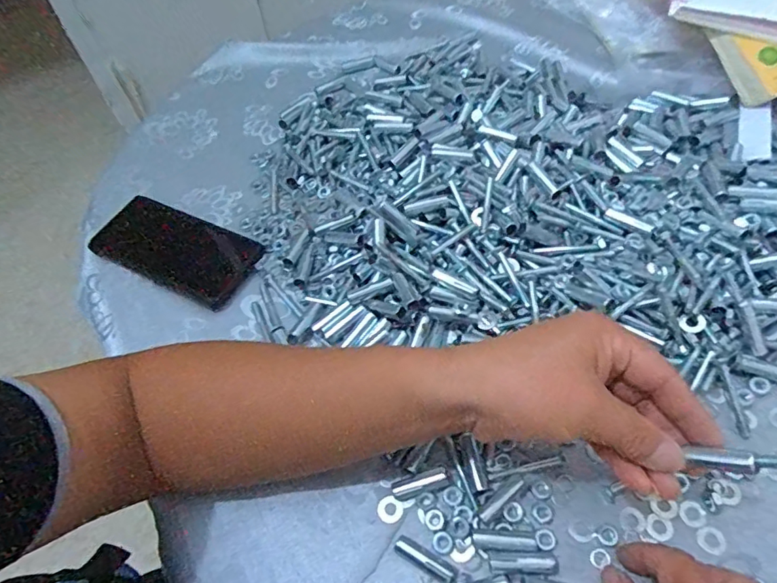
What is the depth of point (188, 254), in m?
0.48
